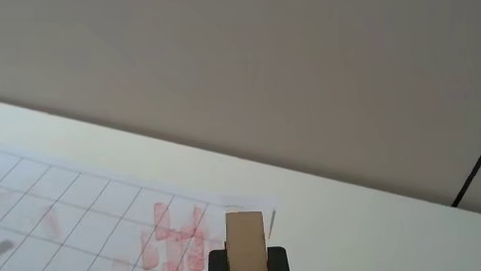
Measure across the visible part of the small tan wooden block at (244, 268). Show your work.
True span ~ 1.6 cm
Edges: (229, 269), (267, 267)
Apparent span = sqrt((267 - 229)**2 + (269 - 267)**2) = 38 px
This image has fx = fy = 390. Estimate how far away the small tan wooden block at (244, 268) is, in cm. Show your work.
Distance = focal length * true span / apparent span = 390 * 1.6 / 38 = 16.4 cm
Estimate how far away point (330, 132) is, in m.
0.37
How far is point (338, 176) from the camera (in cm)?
39.6
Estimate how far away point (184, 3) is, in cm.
33.6
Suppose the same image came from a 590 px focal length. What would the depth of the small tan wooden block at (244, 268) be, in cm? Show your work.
Distance = focal length * true span / apparent span = 590 * 1.6 / 38 = 24.8 cm
